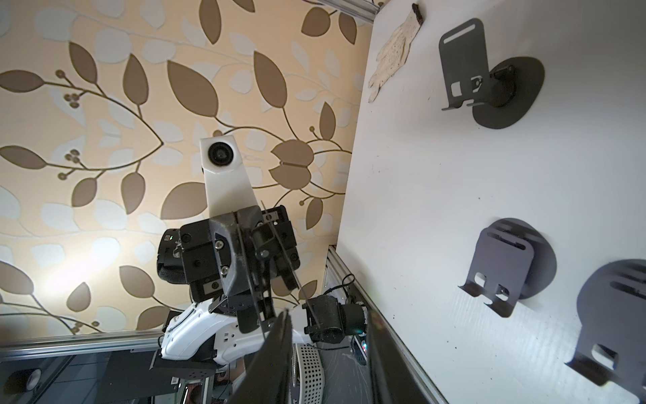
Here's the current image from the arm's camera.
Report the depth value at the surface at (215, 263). Roughly 23.3 cm.
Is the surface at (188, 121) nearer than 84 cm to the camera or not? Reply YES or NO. YES.
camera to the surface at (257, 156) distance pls About 71.0 cm from the camera.
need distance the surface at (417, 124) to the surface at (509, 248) Looks like 27.3 cm.
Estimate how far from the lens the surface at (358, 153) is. It's about 68.9 cm away.
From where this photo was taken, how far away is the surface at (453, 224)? Looks like 35.2 cm.
